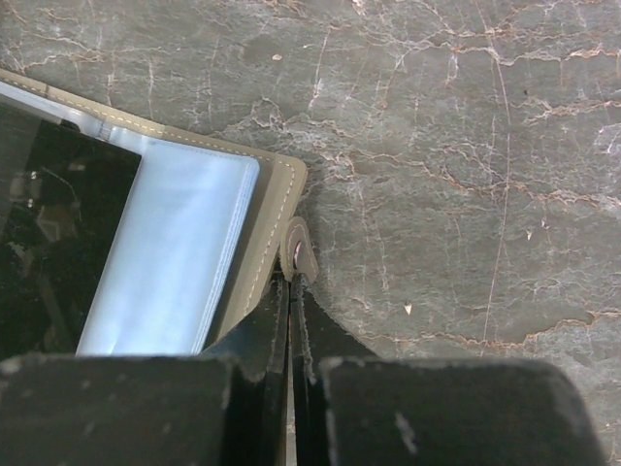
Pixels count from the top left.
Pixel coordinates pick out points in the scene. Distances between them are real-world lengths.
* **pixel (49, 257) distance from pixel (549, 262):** 19 cm
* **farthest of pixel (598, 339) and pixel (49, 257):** Pixel (598, 339)
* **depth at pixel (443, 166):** 17 cm
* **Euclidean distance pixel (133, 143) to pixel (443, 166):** 12 cm
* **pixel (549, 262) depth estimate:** 17 cm
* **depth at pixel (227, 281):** 15 cm
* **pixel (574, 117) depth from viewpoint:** 17 cm
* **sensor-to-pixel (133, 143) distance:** 15 cm
